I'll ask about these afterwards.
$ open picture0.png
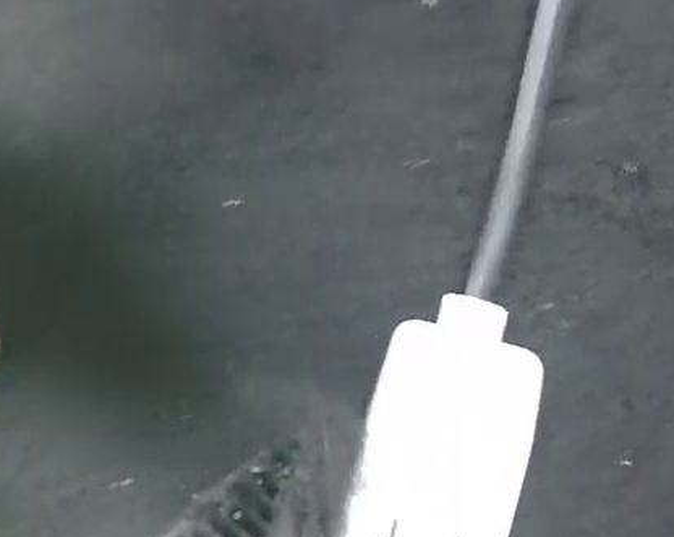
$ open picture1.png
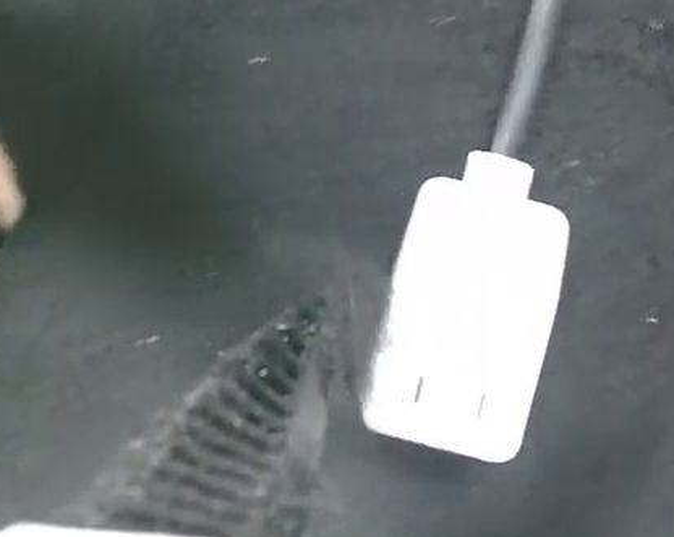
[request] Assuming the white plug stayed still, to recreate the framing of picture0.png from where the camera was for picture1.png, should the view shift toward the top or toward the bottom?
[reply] toward the top
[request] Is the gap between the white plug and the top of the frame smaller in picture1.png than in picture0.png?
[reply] yes
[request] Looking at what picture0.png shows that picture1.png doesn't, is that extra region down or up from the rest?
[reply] up
